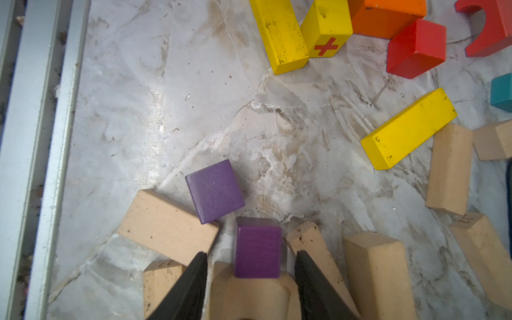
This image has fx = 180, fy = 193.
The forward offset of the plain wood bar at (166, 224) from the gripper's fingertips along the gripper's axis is 1 inch.
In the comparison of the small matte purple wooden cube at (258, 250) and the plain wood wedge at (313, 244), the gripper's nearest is the small matte purple wooden cube.
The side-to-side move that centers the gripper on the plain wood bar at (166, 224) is 2 inches left.
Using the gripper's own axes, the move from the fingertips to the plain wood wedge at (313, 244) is 2 inches right, 1 inch down and 1 inch forward.
